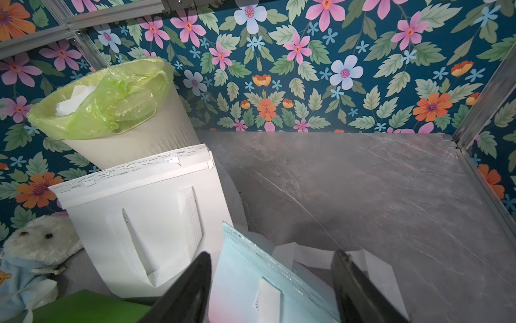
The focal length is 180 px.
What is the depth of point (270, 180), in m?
0.53
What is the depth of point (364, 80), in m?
0.49
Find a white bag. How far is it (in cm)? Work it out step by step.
Position in the image: (147, 209)
Endpoints: (84, 247), (226, 204)
Size in pixels = sqrt((226 - 84)**2 + (247 - 204)**2) = 148 px
Physical size ~ 22.4 cm
Distance = focal length * physical size / size in pixels = 180 * 22.4 / 148 = 27.2 cm
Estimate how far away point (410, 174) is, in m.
0.47
